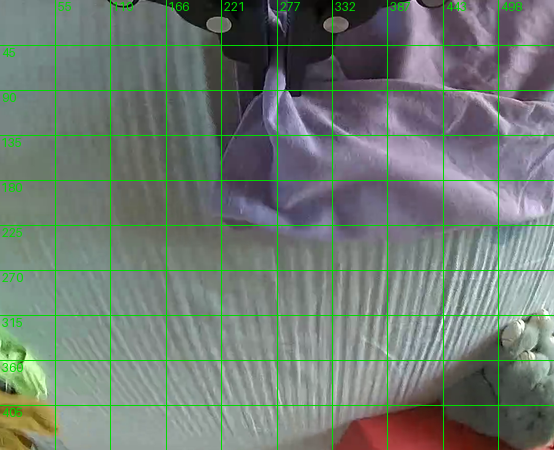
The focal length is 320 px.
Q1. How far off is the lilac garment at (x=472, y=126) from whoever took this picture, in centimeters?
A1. 12 cm

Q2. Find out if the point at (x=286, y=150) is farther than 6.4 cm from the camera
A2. yep

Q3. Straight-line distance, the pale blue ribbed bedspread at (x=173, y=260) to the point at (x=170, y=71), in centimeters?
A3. 9 cm

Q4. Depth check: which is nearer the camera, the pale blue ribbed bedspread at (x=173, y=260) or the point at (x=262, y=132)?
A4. the point at (x=262, y=132)

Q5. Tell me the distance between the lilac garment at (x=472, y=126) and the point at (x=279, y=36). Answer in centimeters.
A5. 10 cm

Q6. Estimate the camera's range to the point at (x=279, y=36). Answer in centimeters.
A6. 9 cm

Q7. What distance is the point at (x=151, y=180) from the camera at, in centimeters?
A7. 13 cm

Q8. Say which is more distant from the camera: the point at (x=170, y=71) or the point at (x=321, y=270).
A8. the point at (x=321, y=270)

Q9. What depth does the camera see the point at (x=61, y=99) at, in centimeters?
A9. 11 cm

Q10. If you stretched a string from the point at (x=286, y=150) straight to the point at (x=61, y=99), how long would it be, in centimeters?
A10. 11 cm

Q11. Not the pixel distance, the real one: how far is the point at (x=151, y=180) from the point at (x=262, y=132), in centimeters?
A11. 6 cm

